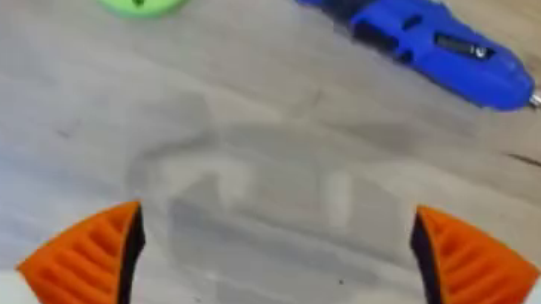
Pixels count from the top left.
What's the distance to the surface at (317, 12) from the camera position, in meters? 0.446m
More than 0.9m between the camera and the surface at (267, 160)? no
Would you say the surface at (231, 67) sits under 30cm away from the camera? no
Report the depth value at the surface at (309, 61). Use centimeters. 44.7cm
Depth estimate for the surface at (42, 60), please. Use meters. 0.419m
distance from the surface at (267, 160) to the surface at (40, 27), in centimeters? 20.2cm
